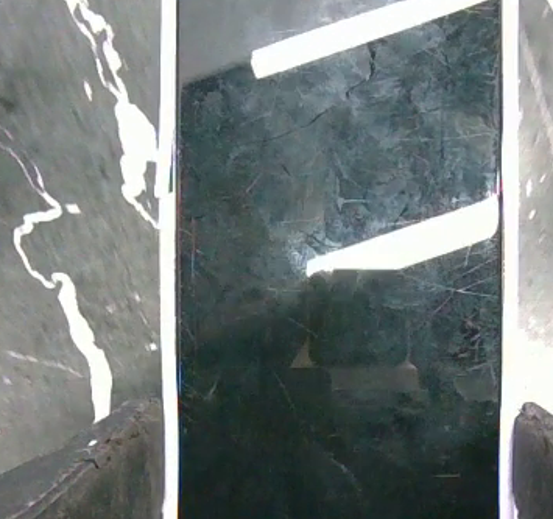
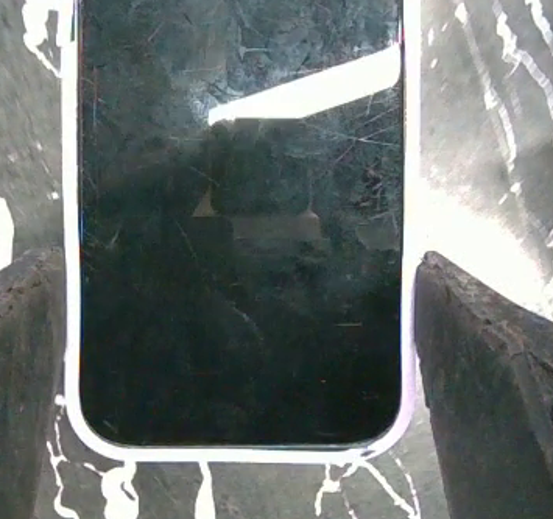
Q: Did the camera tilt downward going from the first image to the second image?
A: yes
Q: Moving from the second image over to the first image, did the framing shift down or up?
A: up
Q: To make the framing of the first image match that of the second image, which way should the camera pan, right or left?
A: right
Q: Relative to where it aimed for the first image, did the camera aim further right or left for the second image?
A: right
